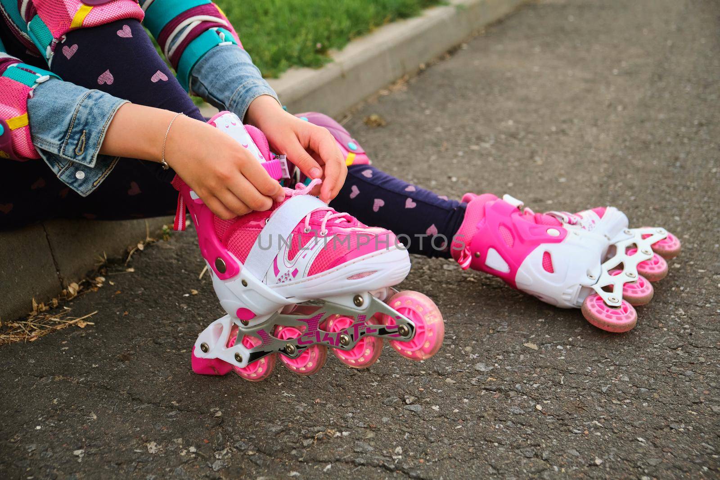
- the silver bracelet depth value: 103.1 centimetres
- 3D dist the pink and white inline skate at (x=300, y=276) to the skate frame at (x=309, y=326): 6.5 centimetres
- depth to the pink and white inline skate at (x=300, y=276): 106.8 centimetres
